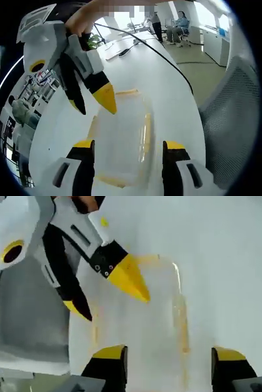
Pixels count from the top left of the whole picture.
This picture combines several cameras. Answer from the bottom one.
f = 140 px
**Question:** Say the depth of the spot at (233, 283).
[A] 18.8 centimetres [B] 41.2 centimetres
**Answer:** [A]

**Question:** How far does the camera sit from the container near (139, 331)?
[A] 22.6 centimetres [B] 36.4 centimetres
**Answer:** [A]

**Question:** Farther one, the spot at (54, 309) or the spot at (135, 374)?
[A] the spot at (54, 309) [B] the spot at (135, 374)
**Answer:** [A]

